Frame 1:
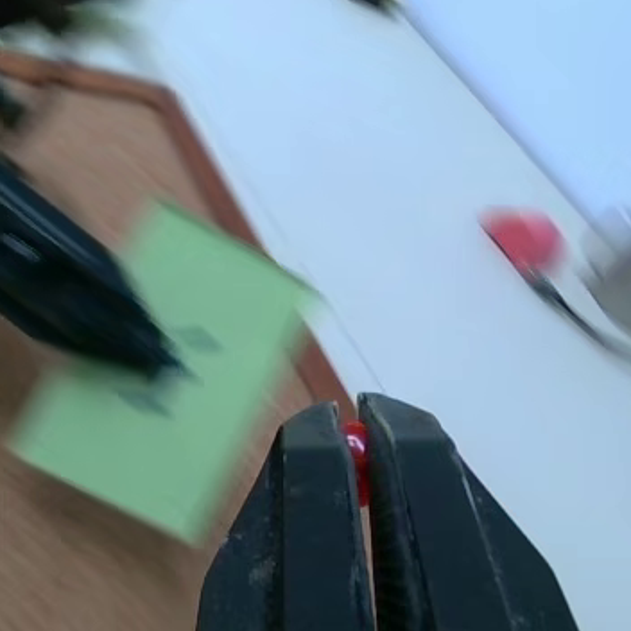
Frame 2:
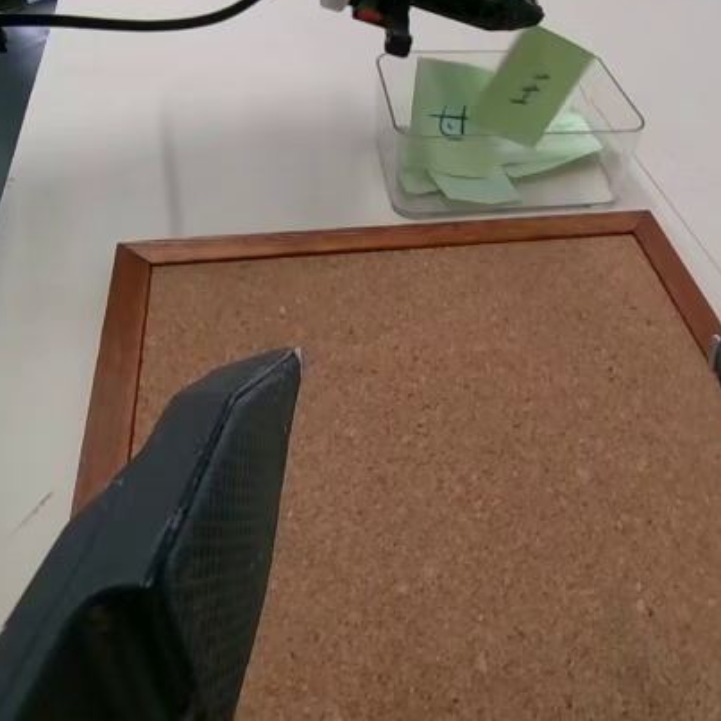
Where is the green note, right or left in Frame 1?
Left
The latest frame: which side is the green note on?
Right
